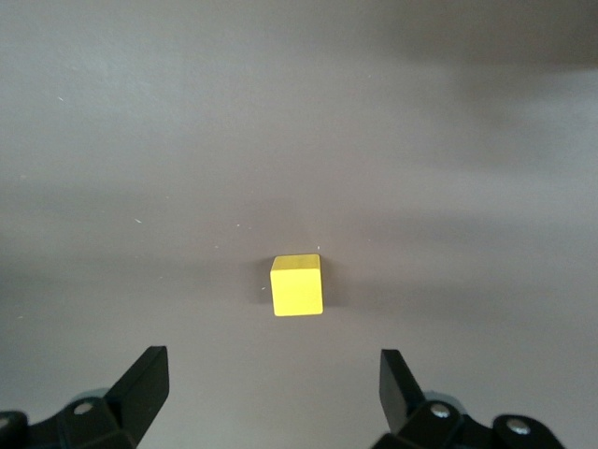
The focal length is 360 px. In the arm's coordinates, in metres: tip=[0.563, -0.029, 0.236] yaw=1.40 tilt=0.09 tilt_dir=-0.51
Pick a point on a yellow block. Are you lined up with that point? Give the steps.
Yellow block: pixel (295, 278)
Going straight down, the gripper lands at: (295, 237)
Gap right in the image: about 0.001 m
Gap up in the image: about -0.029 m
Image right, in the arm's axes = (cos(yaw), sin(yaw)) = (cos(1.40), sin(1.40)) = (0.170, 0.985)
Image up, in the arm's axes = (-sin(yaw), cos(yaw)) = (-0.985, 0.170)
Move = gap right * image right + gap up * image up = 0.001 * (0.170, 0.985) + (-0.029) * (-0.985, 0.170) = (0.029, -0.004) m
Target = tip + move = (0.563, -0.029) + (0.029, -0.004) = (0.592, -0.033) m
Length of the move = sqrt(0.029^2 + (-0.004)^2) = 0.029 m
Lined up (within 0.02 m)? 0.029 >= 0.02, so no
